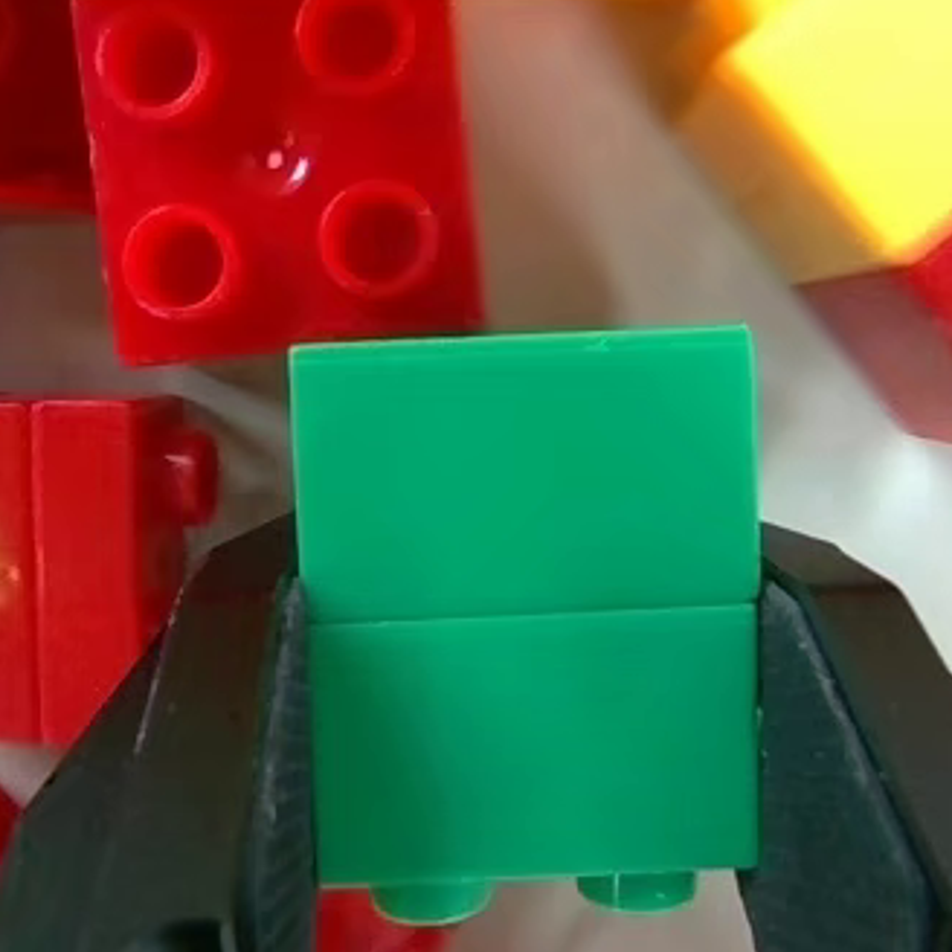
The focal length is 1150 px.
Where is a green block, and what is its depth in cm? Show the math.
Location: (497, 474)
Opposite edges: (298, 485), (756, 464)
Apparent span = √((756 - 298)² + (485 - 464)²) = 458 px
Physical span ≈ 3.2 cm
Distance from the camera = focal length · physical span / apparent span = 1150 · 3.2 / 458 = 8.0 cm
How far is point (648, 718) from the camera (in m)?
0.081
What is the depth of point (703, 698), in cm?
8.1
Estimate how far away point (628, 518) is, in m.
0.080
